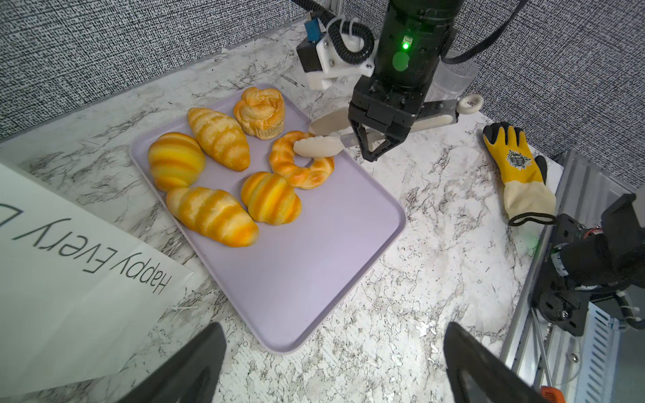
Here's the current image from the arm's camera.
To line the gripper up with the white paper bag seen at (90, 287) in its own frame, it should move 17.8 cm left and 3.7 cm down.
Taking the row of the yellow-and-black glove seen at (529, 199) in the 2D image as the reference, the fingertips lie below it.
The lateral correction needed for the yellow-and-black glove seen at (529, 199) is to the right.
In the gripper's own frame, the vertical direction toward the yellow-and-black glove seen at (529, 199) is down.
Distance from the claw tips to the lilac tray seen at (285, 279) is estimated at 21.6 cm.
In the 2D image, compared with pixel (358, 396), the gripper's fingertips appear higher.
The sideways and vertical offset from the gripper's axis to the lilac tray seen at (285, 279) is 5.9 cm left and 12.7 cm down.
